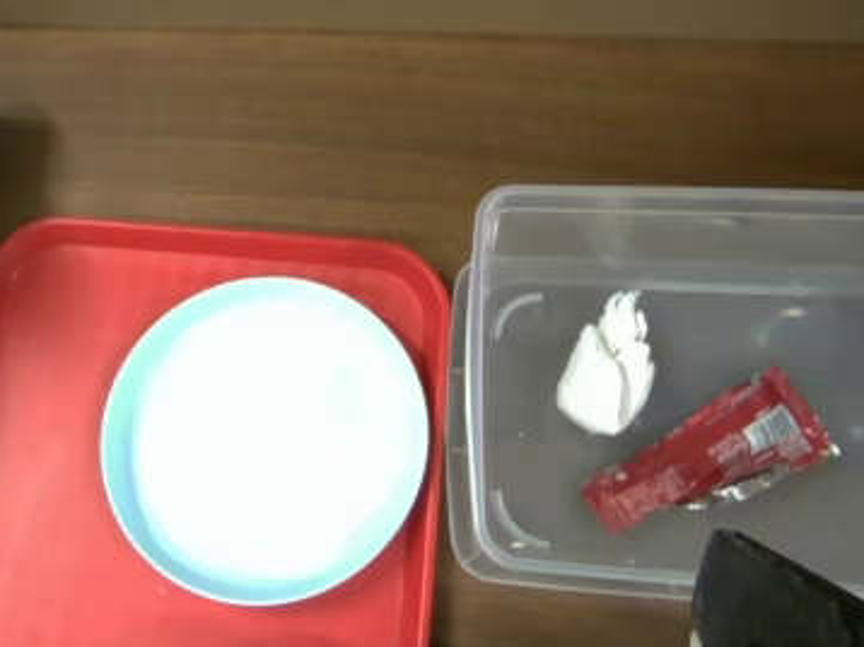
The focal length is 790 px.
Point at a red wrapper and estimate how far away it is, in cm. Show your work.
Position in the image: (751, 435)
Edges: (598, 513), (809, 407)
Size in the image = √((809 − 598)² + (513 − 407)²) = 236 px
Actual size ≈ 13.2 cm
Depth = focal length × actual size / size in the image = 790 × 13.2 / 236 = 44.2 cm
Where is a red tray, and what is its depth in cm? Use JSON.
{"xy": [76, 633], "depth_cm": 42.4}
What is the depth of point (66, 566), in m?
0.439
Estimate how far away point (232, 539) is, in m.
0.434
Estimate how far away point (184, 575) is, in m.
0.421
